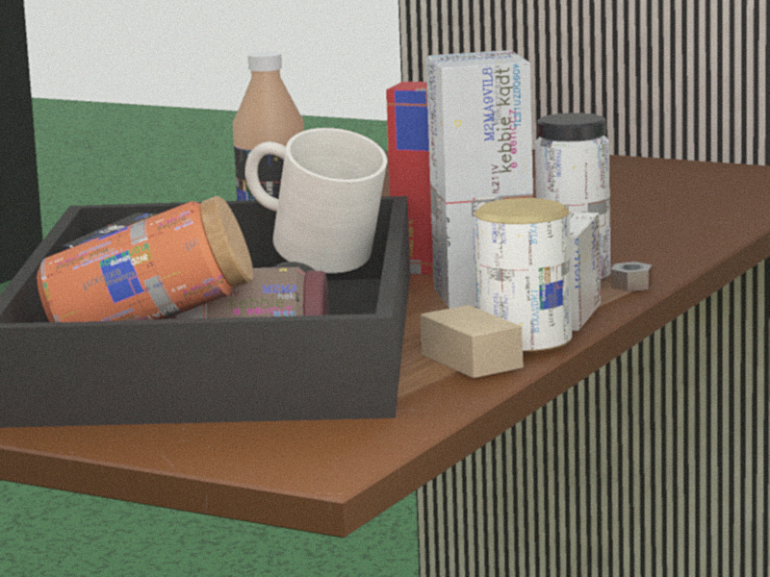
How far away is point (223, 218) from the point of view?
1.65 metres

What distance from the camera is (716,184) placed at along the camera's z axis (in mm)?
2341

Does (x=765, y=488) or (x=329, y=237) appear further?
(x=765, y=488)

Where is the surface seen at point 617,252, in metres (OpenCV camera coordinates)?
(0.213, -0.033, 2.077)

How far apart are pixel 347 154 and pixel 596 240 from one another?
8.60 inches

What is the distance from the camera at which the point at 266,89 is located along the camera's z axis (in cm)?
199.5

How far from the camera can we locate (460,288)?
6.214 feet

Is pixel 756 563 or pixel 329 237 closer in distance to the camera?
pixel 329 237

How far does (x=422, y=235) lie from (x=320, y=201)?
0.658 ft

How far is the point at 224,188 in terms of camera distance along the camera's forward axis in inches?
242.74

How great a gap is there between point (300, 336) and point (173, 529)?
2087 millimetres

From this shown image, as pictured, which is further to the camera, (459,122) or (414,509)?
(414,509)

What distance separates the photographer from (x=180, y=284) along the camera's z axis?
64.56 inches

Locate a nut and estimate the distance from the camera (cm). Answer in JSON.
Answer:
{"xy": [631, 276], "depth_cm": 192.8}

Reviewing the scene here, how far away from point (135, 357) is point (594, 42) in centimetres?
100.5

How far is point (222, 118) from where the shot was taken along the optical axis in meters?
7.19

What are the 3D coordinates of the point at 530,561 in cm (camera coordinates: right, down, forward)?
(17.3, 32.4, 268.8)

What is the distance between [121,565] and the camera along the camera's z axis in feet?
11.51
